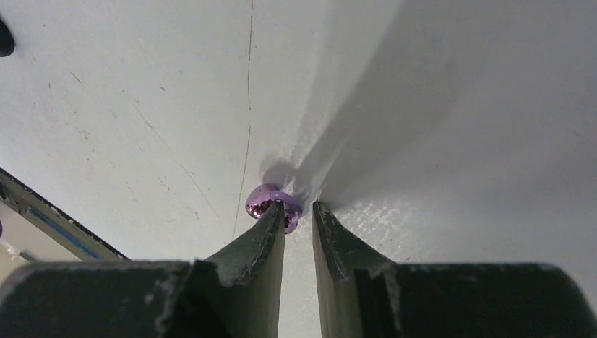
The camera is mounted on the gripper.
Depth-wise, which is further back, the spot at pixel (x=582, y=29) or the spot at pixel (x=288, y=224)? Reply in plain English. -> The spot at pixel (x=288, y=224) is farther.
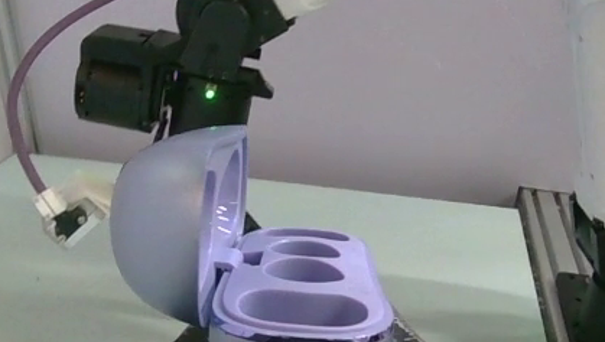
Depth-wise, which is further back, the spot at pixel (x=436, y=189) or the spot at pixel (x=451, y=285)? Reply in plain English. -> The spot at pixel (x=436, y=189) is farther.
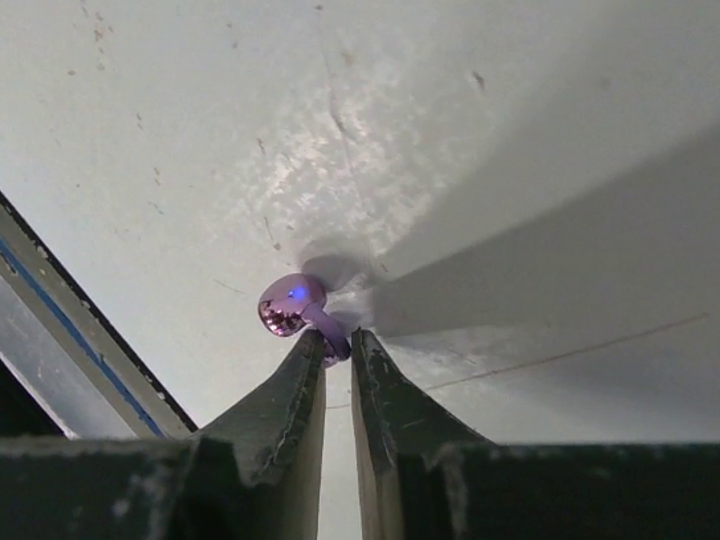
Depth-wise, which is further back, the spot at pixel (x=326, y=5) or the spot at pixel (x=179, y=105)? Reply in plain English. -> The spot at pixel (x=179, y=105) is farther.
